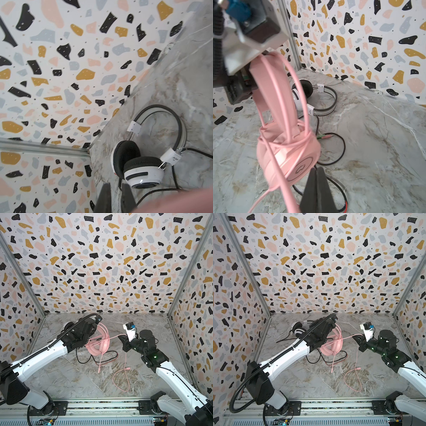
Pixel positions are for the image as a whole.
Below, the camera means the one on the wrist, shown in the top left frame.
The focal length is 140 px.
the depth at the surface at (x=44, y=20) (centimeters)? I'd estimate 37.0 centimeters.
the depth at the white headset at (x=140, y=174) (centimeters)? I'd estimate 31.2 centimeters.
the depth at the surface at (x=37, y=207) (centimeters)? I'd estimate 50.6 centimeters.
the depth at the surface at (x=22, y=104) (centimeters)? I'd estimate 50.0 centimeters.
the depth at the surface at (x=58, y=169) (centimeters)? I'd estimate 62.9 centimeters.
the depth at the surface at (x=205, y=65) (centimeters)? I'd estimate 33.8 centimeters.
